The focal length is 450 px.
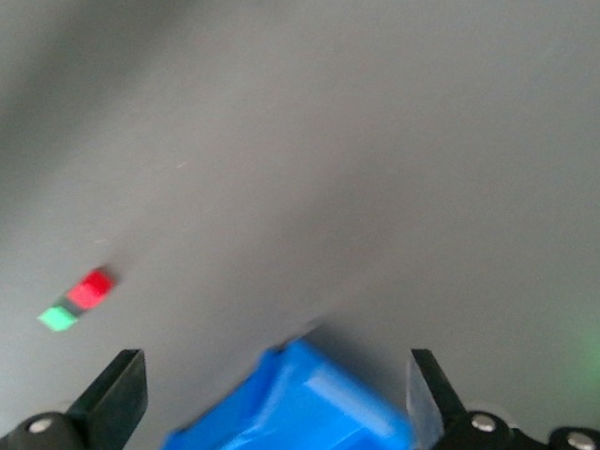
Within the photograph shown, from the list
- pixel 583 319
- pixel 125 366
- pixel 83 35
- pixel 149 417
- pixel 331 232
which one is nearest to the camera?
pixel 125 366

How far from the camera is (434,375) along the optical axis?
130 mm

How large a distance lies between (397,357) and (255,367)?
226 millimetres

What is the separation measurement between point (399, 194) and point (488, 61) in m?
0.184

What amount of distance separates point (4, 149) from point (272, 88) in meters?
0.366

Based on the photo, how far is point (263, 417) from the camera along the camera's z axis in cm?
57.5

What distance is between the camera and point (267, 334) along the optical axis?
69.3 cm

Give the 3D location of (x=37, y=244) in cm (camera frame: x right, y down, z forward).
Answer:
(-38.1, 2.8, 64.3)

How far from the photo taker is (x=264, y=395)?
0.607 meters

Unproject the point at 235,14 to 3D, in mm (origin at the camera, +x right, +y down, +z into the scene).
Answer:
(-70, -232, 480)

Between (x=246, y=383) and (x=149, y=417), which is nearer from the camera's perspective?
(x=246, y=383)

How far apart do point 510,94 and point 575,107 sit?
7.7 cm

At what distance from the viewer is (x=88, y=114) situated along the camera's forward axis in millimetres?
545

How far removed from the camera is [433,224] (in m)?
0.588

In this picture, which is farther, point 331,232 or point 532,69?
point 331,232

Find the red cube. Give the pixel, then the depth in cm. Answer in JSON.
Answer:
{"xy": [94, 286], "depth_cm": 65.1}

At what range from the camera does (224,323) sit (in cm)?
69.0

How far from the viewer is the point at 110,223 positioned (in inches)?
24.35
